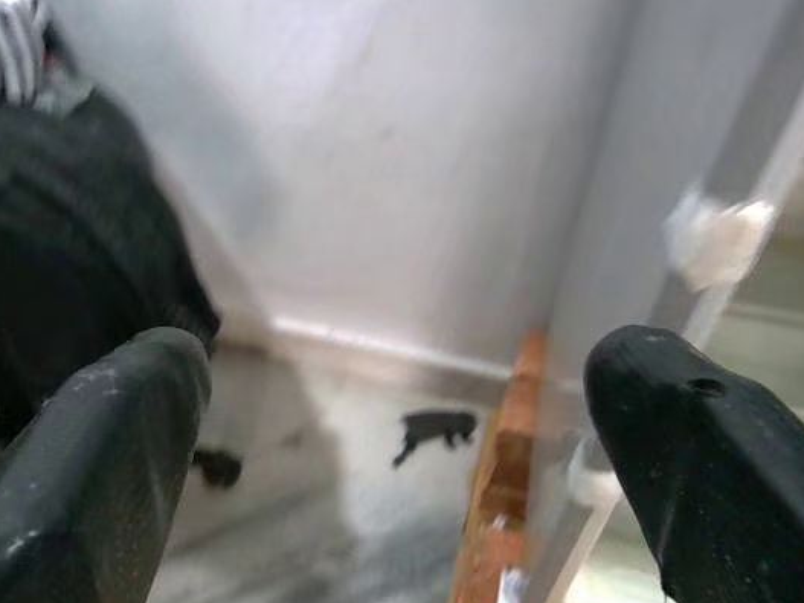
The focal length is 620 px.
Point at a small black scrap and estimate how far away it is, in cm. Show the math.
Pixel: (430, 423)
Edge pixels: (403, 440), (474, 417)
Size in the image = √((474 − 403)² + (440 − 417)²) = 75 px
Physical size ≈ 12.3 cm
Depth = focal length × physical size ÷ size in the image = 620 × 12.3 ÷ 75 = 101.7 cm
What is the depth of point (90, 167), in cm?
54.2
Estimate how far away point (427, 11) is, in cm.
65.2
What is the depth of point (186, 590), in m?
0.82
